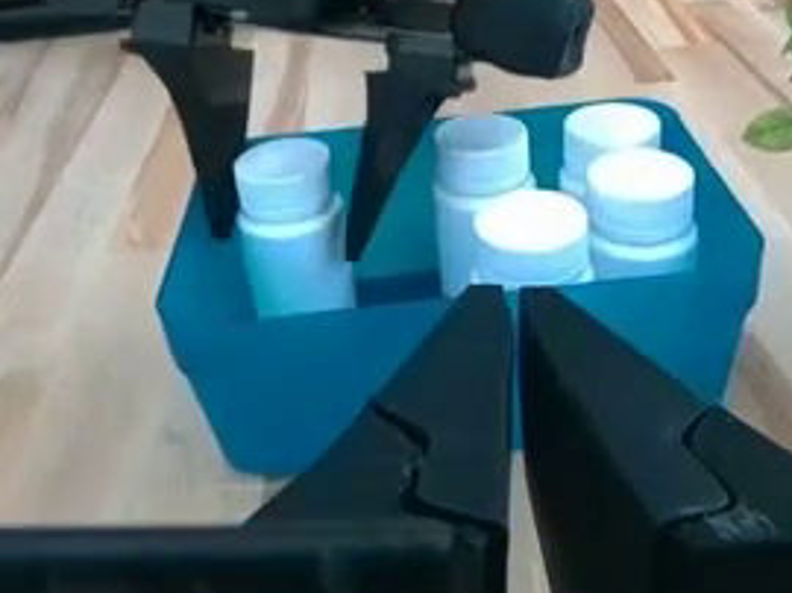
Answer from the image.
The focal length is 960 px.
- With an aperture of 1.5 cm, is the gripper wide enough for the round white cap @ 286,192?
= no
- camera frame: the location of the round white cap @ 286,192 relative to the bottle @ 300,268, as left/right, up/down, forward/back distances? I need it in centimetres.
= 0.5 to the left, then 2.8 up, then 0.5 back
